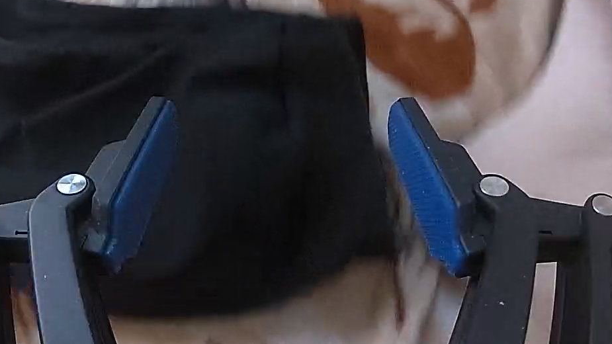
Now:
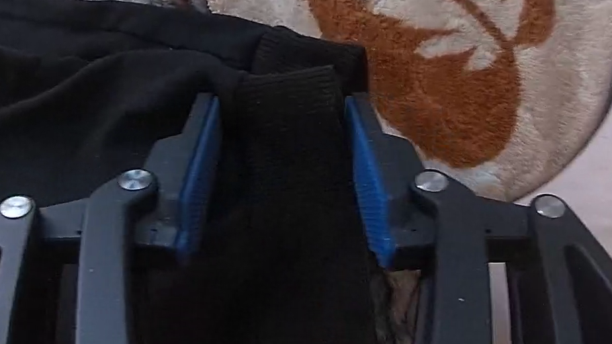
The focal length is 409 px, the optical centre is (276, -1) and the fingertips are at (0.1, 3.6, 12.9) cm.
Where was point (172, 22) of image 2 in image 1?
[217, 18]
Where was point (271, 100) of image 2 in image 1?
[301, 65]
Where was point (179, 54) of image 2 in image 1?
[230, 36]
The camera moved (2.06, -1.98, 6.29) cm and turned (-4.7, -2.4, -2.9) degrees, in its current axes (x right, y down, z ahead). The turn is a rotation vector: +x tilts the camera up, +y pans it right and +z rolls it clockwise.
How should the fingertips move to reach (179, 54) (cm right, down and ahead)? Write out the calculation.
Match in image 1: (230, 36)
Lens distortion: small
Without the rotation = (230, 36) rotated by (4.7, 2.4, 2.9) degrees = (246, 0)
Shift in x = 246 − 179 = 67 px
Pixels from centre = 246 − 276 = -30 px
Depth = (focal length × move right − pixels from centre × move ahead) / shift = (409 × 2.06 − (-30) × 6.29) / 67 = (842.54 − (-188.7)) / 67 = 1031.24 / 67 = 15.4 cm
Right of the camera = (x − centre x) × depth / focal length = (179 − 276) × 15.4 / 409 = -3.7 cm
Down from the camera = (y − centre y) × depth / focal length = (54 − (-1)) × 15.4 / 409 = 2.1 cm
Offset = (right, down, depth) − fingertips = (-3.7, 2.1, 15.4) − (0.1, 3.6, 12.9) = (-3.8, -1.5, 2.5) cm
Between the fingers? no
